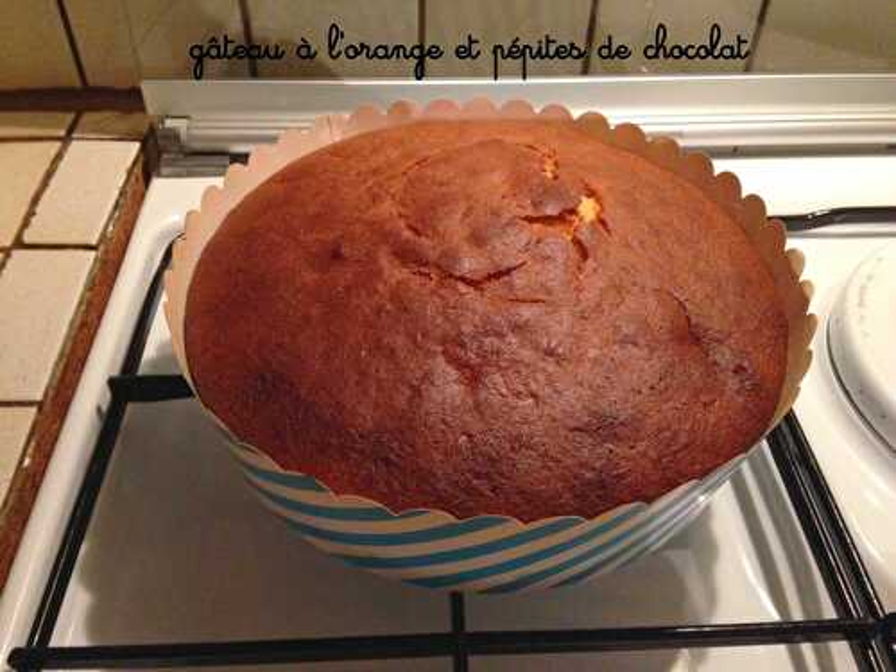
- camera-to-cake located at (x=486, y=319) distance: 0.474 m.
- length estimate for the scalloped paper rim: 0.245 m.
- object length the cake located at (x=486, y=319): 0.207 m.
